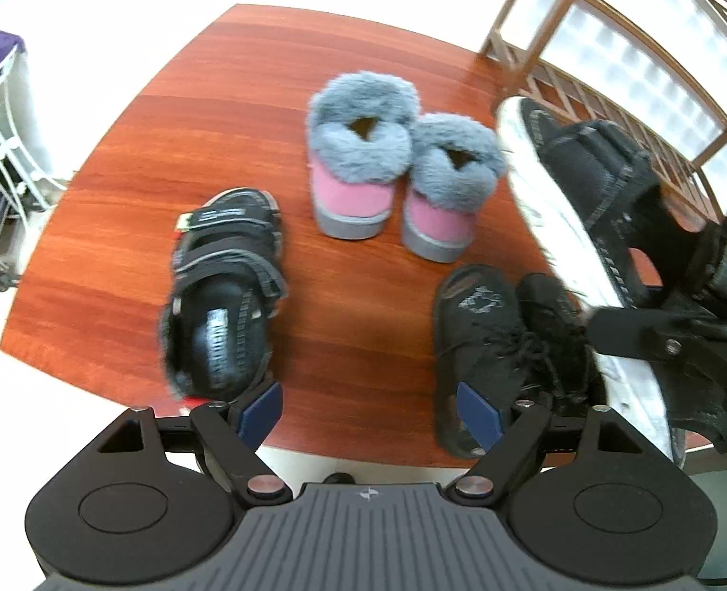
(1) How far away from the viewer does the surface at (418, 363) sit (centimetres)?
Solution: 27.8cm
(2) Which of the surface at (539, 355) and the surface at (467, 120) is the camera farther from?
Solution: the surface at (467, 120)
(3) Of the two, the surface at (534, 364) and the surface at (448, 335), which one is farther back?
Solution: the surface at (448, 335)
(4) The surface at (571, 517) — depth (centimetres)?
Solution: 4.5cm
(5) Find the depth of the surface at (403, 223). Use centimetres.
Solution: 30.7cm
